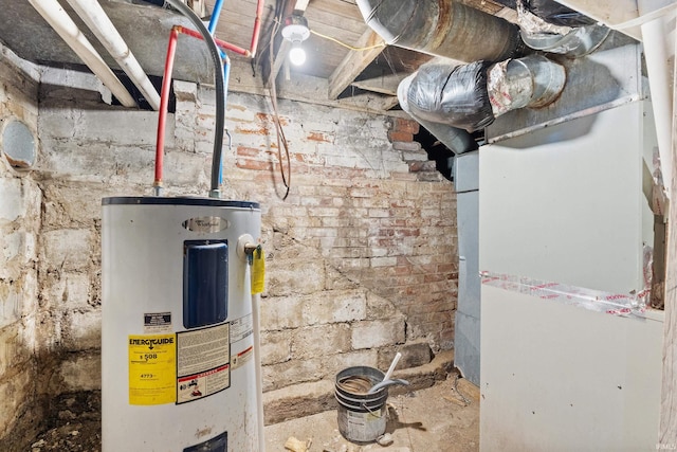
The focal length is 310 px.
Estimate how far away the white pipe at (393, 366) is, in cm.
194.9
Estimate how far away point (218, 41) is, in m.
1.398
